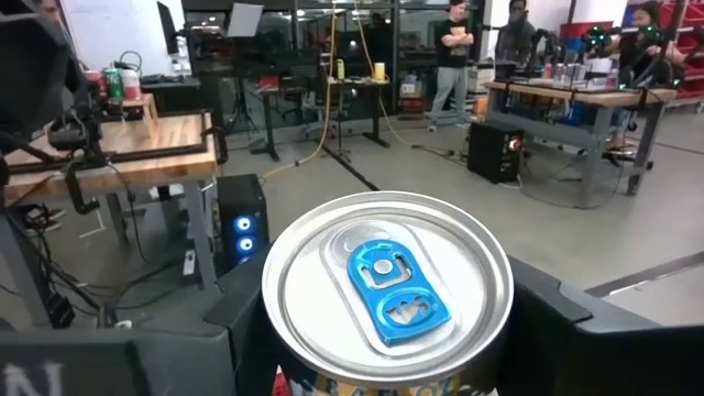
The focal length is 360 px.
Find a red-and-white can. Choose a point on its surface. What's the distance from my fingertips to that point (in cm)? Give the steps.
Where the fingertips would meet: at (383, 255), depth ≈ 10.9 cm
Red-and-white can: at (130, 77), depth ≈ 153.8 cm
Forward = object depth - fingertip depth = 153.8 - 10.9 = 142.9 cm
Right of the fingertips ≈ -95.7 cm
Down from the fingertips ≈ -52.3 cm
Total distance = sqrt(forward^2 + right^2 + down^2) = sqrt(142.9^2 + (-95.7)^2 + (-52.3)^2) = 179.8 cm
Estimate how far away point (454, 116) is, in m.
4.62
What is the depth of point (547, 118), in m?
3.09
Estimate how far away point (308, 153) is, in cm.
405.9
